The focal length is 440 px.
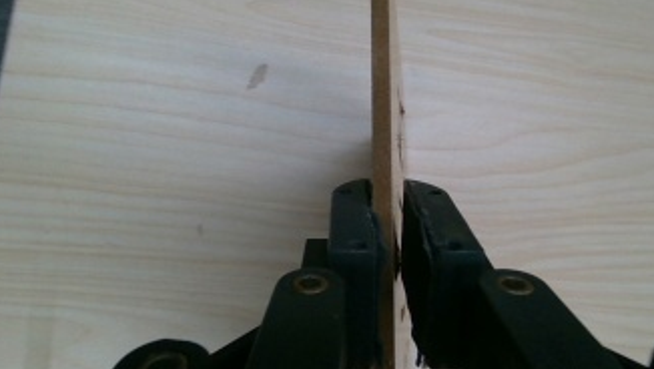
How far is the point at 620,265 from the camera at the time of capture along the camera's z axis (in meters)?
0.240

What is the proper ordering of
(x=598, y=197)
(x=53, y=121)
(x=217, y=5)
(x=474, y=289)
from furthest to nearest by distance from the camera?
(x=598, y=197), (x=217, y=5), (x=53, y=121), (x=474, y=289)

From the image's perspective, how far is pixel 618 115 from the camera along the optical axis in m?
0.260

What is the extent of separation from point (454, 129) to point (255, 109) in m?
0.107

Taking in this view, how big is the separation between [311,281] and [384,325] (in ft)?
0.055

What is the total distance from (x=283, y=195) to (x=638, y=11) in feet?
0.881

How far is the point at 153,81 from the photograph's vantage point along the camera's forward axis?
0.687 ft

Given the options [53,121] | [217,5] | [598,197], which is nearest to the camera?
[53,121]

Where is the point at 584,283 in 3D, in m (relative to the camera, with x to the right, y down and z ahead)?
(0.144, 0.055, 0.233)

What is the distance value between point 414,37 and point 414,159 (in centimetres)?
7.1

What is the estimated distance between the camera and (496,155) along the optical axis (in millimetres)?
238

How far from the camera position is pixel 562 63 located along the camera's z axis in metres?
0.260

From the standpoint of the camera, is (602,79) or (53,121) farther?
(602,79)

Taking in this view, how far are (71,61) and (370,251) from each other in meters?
0.189

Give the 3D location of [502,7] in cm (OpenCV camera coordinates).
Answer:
(10.6, -10.7, 25.9)

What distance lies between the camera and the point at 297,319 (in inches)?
2.56

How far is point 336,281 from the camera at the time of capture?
74 mm

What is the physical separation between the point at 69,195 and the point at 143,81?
0.201 ft

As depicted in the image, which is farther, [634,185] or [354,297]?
[634,185]

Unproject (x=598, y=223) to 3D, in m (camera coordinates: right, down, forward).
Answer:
(0.157, 0.023, 0.242)

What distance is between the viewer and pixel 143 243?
0.195 m

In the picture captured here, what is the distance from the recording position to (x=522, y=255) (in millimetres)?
229
